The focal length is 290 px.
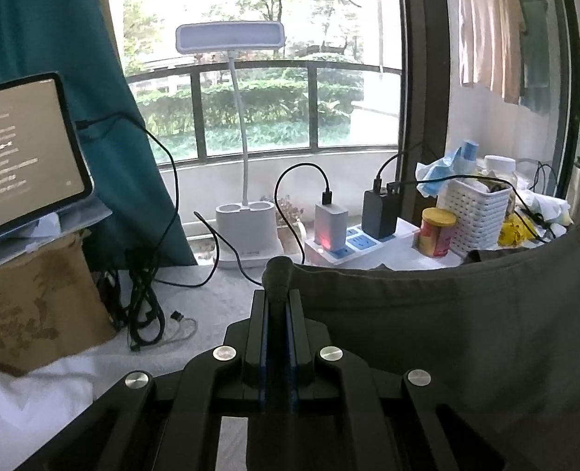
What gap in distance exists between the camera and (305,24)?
149.5cm

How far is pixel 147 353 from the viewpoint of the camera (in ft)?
0.78

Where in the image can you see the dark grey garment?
(464, 337)

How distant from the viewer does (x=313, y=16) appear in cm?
147.5

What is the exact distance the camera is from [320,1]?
142.7cm

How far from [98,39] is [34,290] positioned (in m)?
0.26

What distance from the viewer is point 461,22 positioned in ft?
3.54

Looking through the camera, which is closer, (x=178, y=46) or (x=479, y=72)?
(x=178, y=46)

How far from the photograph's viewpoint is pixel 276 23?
318 millimetres

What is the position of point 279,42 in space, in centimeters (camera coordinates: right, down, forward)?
(-1.2, -26.8, 33.4)

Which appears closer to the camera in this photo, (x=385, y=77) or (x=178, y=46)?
(x=178, y=46)

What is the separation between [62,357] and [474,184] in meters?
0.57

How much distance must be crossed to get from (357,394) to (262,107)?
75.55 inches

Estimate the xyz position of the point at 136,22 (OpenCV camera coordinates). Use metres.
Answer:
(-0.897, -1.261, 1.160)

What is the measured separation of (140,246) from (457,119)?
233.2cm

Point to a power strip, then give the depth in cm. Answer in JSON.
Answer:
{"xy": [353, 242], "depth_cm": 40.2}

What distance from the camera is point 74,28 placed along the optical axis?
176 millimetres

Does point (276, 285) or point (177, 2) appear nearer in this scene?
point (276, 285)

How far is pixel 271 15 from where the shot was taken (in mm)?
1401
